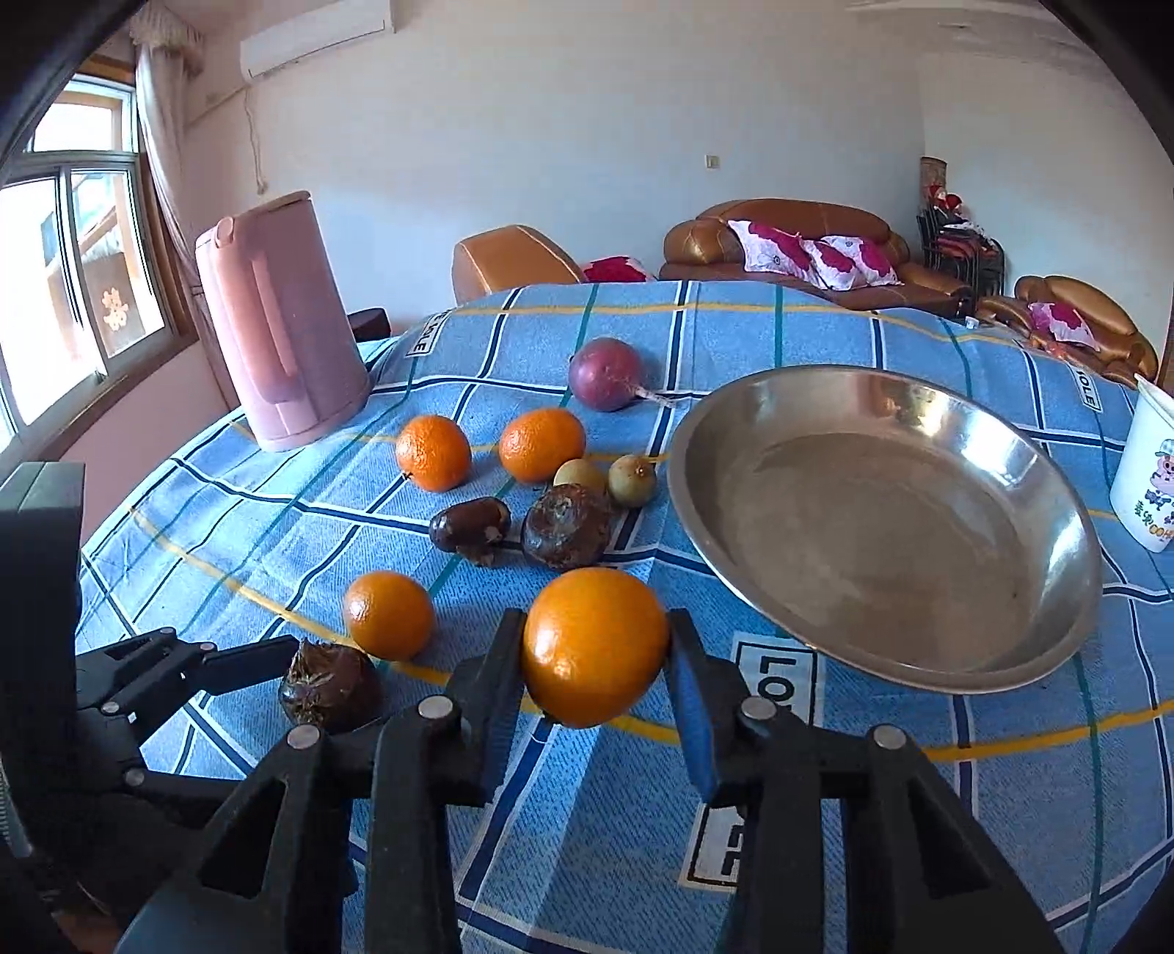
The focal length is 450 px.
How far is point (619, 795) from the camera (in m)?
0.119
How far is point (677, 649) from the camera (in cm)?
9.8
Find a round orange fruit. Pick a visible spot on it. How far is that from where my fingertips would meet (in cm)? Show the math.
Where the fingertips would meet: pixel (595, 629), depth: about 12.9 cm
Round orange fruit: pixel (593, 646), depth: about 9.5 cm
Ahead = object depth - fingertip depth = 9.5 - 12.9 = -3.4 cm
Right of the fingertips: about -0.1 cm
Down from the fingertips: about -0.6 cm
Distance = sqrt(ahead^2 + right^2 + down^2) = sqrt((-3.4)^2 + (-0.1)^2 + (-0.6)^2) = 3.5 cm
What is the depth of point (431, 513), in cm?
24.6
